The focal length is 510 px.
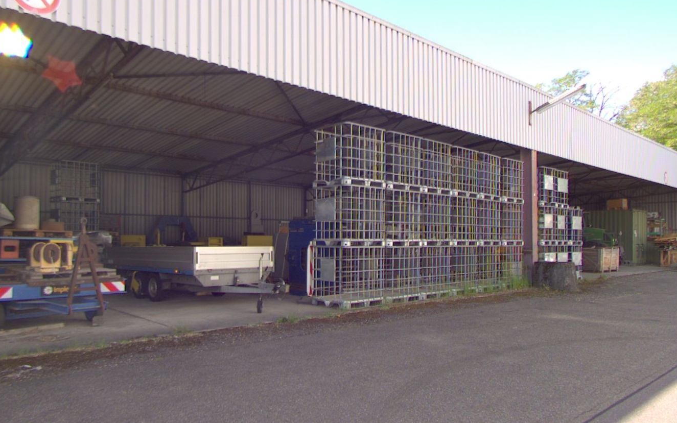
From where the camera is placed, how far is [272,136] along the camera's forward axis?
60.7 ft

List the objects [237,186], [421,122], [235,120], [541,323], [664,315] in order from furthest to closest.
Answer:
[237,186], [421,122], [235,120], [664,315], [541,323]

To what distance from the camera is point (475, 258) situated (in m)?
13.1

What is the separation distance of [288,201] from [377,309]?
18.1m

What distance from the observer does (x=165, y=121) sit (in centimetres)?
1560

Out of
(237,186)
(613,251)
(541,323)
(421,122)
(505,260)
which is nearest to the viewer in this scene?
(541,323)

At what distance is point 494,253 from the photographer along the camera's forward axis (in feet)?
45.0

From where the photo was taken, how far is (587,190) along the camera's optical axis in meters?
32.6

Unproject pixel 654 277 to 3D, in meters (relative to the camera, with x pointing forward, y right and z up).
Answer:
(18.99, 11.11, -2.27)

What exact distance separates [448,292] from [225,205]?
15101 millimetres

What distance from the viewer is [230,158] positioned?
65.1 feet

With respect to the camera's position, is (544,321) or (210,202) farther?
(210,202)

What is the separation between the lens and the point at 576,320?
9.14 meters

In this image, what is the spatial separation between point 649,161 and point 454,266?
46.7 feet

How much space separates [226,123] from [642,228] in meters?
23.3

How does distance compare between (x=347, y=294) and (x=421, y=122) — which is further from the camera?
(x=421, y=122)

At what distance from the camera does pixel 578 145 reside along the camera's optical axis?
1754 cm

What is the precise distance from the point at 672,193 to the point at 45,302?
39.7 m

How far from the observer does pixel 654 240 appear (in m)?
29.5

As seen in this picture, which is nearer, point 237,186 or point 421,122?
point 421,122

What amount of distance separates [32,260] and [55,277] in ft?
1.36

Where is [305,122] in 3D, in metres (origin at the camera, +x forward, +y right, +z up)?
(16.60, -1.10, 2.78)

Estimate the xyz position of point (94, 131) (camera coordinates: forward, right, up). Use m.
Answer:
(15.91, -7.93, 2.52)
